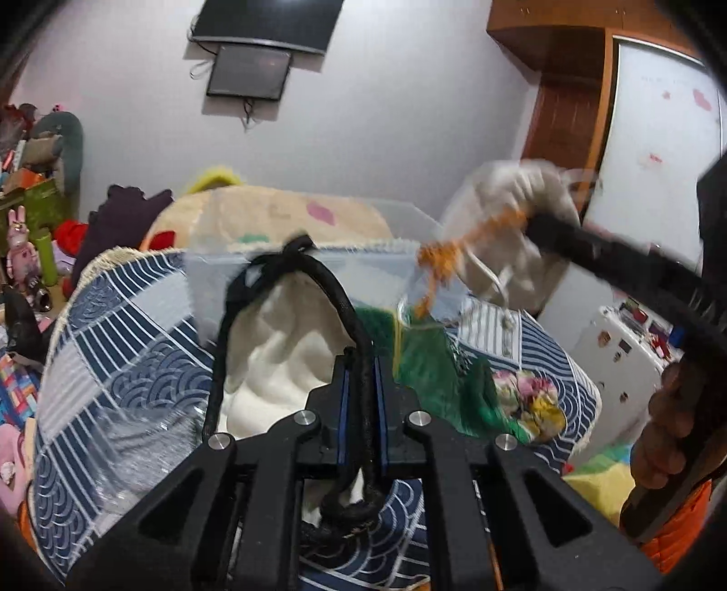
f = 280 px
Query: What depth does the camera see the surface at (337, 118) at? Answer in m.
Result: About 1.328 m.
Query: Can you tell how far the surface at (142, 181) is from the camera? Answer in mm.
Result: About 1052 mm.
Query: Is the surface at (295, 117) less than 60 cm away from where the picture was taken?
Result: No.
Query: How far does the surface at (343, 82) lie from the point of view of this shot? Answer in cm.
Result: About 120.7 cm.
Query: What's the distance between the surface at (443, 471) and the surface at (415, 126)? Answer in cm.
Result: About 185.5 cm.
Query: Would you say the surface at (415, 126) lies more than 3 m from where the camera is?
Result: No.
